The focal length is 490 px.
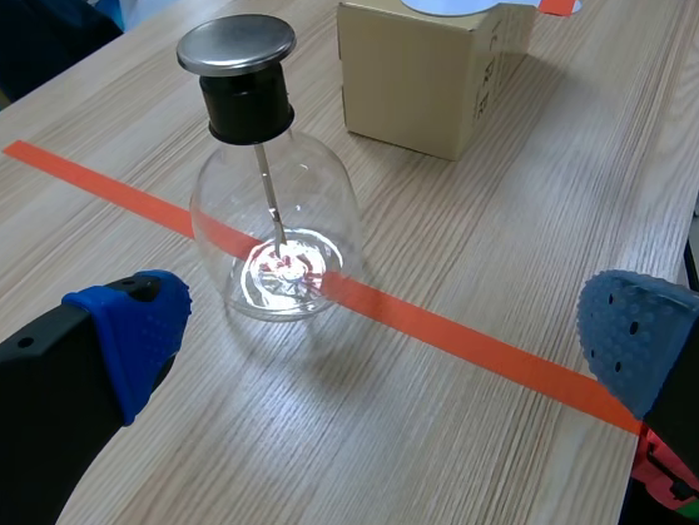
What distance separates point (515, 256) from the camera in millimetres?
314

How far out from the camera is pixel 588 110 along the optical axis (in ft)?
1.311

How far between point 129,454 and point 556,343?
0.237m

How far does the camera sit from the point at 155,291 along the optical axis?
0.097m

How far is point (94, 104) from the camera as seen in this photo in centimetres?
46.9

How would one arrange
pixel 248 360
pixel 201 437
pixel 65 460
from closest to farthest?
pixel 65 460, pixel 201 437, pixel 248 360

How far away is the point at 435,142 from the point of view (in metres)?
0.370

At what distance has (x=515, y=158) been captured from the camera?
37.2cm

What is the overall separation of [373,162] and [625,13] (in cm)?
32.6

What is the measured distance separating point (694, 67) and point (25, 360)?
0.527 metres

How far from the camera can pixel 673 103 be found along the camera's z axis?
1.303ft

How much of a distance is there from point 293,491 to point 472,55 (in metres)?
0.273

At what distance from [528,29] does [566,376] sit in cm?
31.8

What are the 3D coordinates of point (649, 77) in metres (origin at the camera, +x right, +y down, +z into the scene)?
(0.256, -0.159, 0.422)

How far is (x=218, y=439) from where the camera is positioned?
0.833 ft

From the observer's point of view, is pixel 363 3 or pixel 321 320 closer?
pixel 321 320

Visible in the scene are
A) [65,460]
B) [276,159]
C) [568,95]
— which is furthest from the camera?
[568,95]

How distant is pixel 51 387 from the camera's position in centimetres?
7.3

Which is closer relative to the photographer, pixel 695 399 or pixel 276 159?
pixel 695 399

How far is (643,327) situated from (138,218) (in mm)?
349

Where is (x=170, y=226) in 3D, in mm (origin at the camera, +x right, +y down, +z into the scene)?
(-129, -26, 356)

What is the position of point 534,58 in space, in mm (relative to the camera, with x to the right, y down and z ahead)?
(170, -188, 455)

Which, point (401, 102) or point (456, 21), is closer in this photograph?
point (456, 21)
